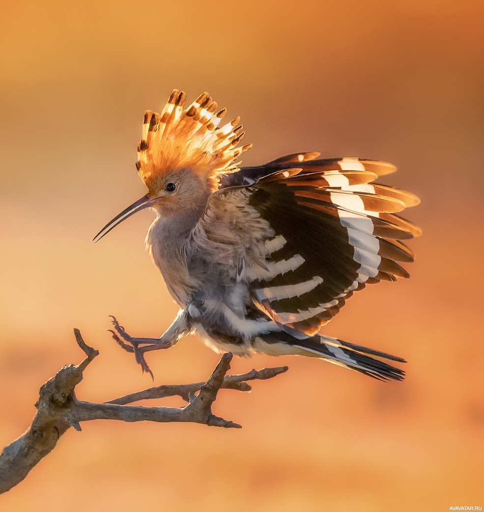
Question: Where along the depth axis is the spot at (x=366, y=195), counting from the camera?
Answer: 561 millimetres.

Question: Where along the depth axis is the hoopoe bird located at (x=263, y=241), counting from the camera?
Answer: 575 millimetres.

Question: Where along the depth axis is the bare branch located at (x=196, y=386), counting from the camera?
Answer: 684 millimetres.

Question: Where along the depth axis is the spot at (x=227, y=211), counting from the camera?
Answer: 558 millimetres.

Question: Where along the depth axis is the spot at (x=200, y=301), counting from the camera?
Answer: 609 millimetres.

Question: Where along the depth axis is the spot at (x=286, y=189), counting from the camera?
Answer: 547 millimetres.

